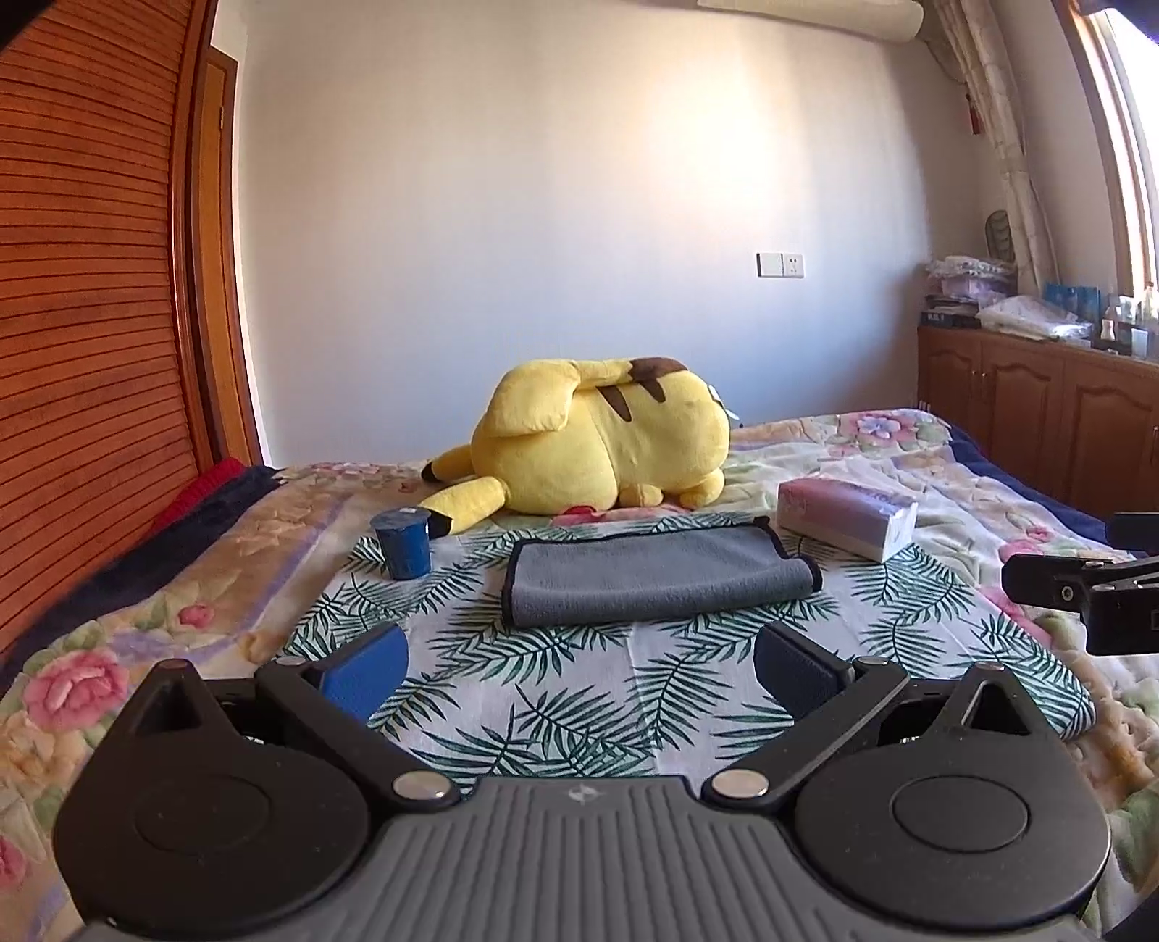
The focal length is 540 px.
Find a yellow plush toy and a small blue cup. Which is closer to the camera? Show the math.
Yellow plush toy: at (605, 435), depth ≈ 78.0 cm
Small blue cup: at (403, 544), depth ≈ 56.0 cm
Depths: 56.0 < 78.0
Answer: small blue cup
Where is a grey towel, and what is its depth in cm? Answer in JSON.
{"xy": [656, 577], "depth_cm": 52.8}
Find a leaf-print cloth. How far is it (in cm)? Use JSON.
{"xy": [551, 696], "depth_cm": 38.0}
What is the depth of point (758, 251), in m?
1.65
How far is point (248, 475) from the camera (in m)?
0.86
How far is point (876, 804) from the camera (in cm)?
5.2
